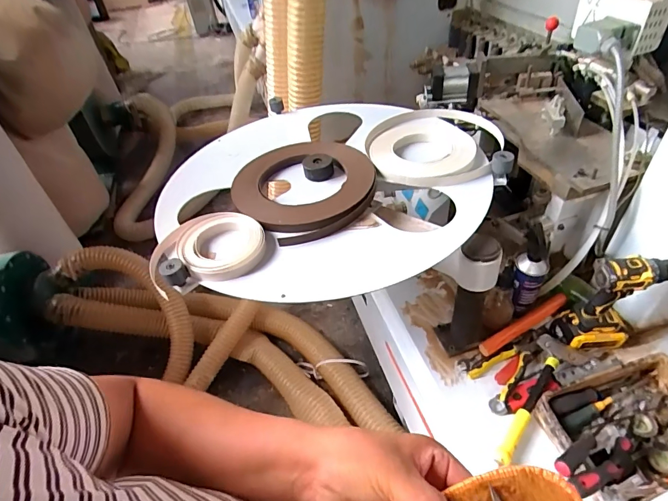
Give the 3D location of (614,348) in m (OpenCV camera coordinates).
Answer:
(0.641, 0.224, 0.919)

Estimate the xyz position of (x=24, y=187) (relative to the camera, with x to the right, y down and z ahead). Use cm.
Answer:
(-126.2, -25.9, 165.1)

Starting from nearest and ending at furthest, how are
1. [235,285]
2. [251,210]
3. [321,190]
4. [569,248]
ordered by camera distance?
[235,285], [251,210], [321,190], [569,248]

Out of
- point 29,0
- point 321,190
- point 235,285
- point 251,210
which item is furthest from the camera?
point 29,0

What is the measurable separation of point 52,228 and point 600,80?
2027 mm

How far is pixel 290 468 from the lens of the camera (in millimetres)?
306

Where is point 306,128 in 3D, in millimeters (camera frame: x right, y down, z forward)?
(-81, -354, 1171)

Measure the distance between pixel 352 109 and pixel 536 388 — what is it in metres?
0.848

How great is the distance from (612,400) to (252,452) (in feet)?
2.677

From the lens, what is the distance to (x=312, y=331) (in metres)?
1.790

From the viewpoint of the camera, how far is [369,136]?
101.5 cm

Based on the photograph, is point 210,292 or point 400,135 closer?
point 400,135

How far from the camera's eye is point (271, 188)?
35.94 inches

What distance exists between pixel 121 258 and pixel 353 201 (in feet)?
3.791

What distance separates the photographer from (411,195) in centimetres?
126.1

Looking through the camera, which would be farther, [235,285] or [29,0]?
[29,0]

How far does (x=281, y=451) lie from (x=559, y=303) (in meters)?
0.880

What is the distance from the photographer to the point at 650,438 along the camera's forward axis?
2.442 feet

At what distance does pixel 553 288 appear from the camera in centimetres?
99.1

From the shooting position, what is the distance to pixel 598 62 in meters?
0.845

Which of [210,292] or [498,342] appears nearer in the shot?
[498,342]

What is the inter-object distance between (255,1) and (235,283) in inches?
91.97

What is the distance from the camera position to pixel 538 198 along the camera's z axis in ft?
3.243
